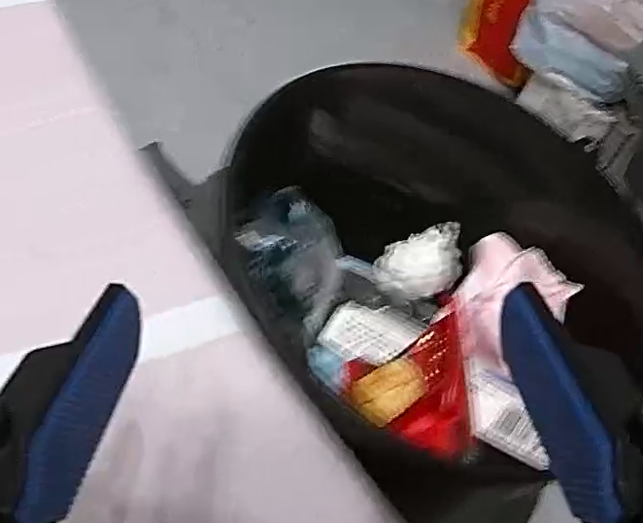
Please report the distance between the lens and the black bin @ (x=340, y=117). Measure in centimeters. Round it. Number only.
31
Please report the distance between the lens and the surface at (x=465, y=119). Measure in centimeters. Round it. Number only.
32
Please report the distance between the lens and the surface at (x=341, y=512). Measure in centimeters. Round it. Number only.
18
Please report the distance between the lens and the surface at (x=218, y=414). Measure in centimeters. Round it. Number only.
19
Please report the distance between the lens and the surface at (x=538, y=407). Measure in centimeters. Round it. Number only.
10
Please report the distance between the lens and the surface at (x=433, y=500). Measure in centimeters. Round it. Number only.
20
